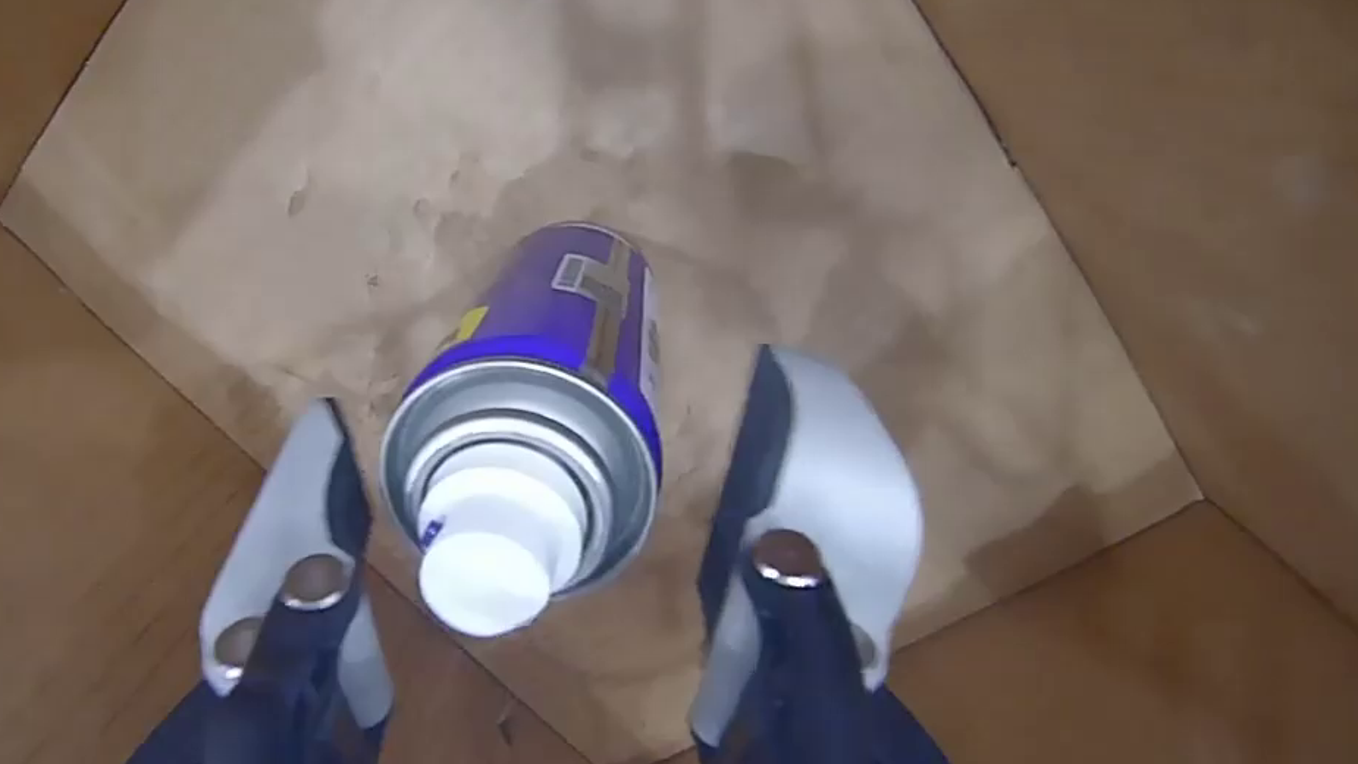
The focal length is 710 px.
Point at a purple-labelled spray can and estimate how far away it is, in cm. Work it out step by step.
Position in the image: (521, 450)
Edges: (386, 432), (659, 427)
Size in the image = sqrt((659 - 386)^2 + (432 - 427)^2) = 273 px
Real size: about 4.1 cm
Depth = focal length * real size / size in the image = 710 * 4.1 / 273 = 10.7 cm
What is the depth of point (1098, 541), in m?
0.207
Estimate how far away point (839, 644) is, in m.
0.077
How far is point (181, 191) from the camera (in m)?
0.200
